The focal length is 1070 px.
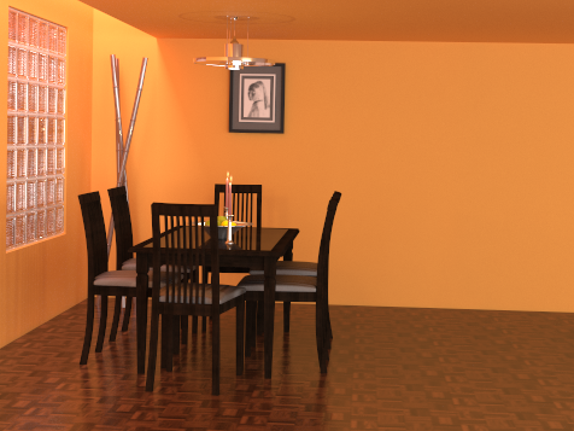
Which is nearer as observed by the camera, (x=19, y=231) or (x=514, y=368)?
(x=514, y=368)

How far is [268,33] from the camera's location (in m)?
6.47

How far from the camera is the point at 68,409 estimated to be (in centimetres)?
423

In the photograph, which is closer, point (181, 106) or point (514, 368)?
point (514, 368)

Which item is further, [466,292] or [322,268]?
[466,292]

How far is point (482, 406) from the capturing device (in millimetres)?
4422

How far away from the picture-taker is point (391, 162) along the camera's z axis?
6904 millimetres

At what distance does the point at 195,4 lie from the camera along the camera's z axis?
16.7 feet

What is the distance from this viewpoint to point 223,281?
23.1 feet

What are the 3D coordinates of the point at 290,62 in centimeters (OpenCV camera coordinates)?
(2, -99, 691)

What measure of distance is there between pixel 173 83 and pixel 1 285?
6.95 feet

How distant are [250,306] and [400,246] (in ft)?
6.27

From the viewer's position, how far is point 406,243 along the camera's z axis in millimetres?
6934

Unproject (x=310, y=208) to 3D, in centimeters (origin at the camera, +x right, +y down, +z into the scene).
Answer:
(15, -5, 696)

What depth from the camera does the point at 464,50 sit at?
6.82m

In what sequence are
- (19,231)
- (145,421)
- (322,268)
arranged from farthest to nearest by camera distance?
1. (19,231)
2. (322,268)
3. (145,421)

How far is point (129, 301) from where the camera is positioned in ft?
19.3

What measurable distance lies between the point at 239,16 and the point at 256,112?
4.57ft

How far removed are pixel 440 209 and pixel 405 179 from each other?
297mm

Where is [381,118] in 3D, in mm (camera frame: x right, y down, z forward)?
(611, -624, 6886)

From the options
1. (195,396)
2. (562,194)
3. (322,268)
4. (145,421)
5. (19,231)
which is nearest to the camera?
(145,421)

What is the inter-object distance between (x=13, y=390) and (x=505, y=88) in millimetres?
3763

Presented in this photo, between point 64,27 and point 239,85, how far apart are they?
1.20m
